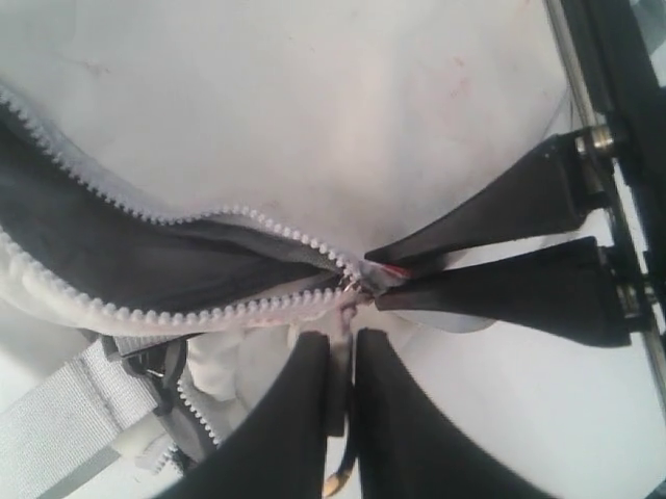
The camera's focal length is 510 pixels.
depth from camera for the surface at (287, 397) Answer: 0.085 metres
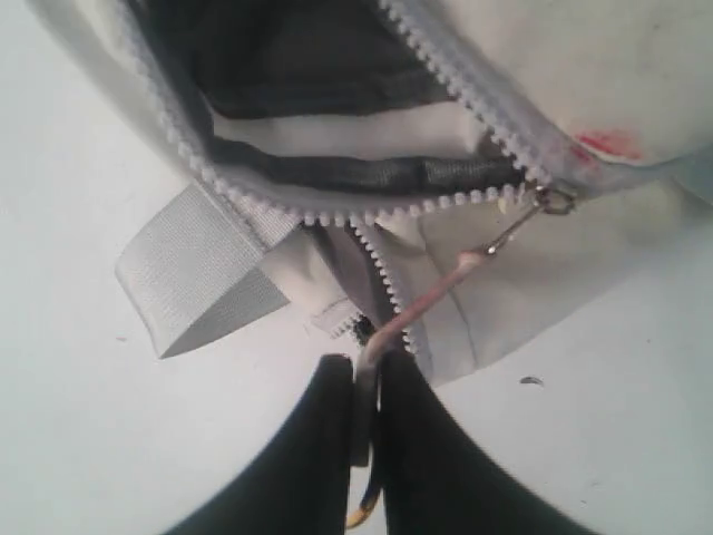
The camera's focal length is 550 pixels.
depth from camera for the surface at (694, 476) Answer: 0.312 metres
